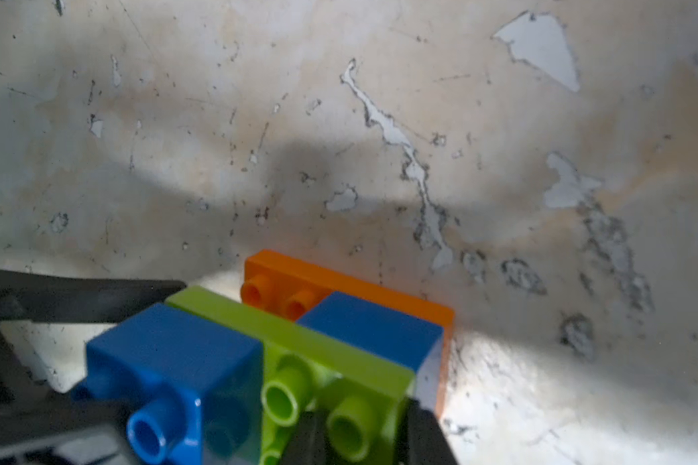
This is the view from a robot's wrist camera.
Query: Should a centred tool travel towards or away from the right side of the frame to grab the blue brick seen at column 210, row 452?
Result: away from
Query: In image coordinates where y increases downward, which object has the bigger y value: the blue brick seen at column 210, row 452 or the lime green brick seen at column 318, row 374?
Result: the blue brick
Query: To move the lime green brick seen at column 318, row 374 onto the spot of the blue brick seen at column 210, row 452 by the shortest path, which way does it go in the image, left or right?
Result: left
